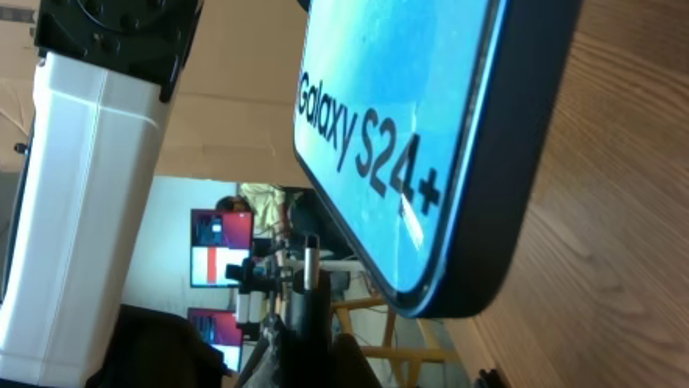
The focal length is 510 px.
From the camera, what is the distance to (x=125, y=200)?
24.7 cm

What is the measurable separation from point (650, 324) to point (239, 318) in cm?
248.6

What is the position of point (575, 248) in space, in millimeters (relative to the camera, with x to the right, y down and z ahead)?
(203, 48, 455)

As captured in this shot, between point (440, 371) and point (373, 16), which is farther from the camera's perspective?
point (440, 371)

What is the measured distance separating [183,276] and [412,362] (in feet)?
5.56

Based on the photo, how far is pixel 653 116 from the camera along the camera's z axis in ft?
1.23

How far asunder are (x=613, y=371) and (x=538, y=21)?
441 millimetres

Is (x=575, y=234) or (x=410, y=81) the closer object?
(x=410, y=81)

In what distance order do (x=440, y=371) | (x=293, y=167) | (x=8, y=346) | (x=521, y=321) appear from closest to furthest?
(x=8, y=346) → (x=521, y=321) → (x=293, y=167) → (x=440, y=371)

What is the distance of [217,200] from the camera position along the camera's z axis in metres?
3.16

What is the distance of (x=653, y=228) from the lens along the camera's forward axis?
37.3 centimetres

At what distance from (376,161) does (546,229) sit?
0.48 m

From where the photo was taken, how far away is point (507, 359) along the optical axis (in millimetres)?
558

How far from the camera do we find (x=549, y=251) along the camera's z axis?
49.2cm

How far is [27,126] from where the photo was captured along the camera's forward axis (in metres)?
0.71

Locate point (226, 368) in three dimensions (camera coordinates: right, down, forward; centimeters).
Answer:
(-8.3, 12.2, 35.7)

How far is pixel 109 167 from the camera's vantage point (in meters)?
0.24

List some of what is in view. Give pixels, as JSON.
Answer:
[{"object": "charger connector", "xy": [310, 270]}]
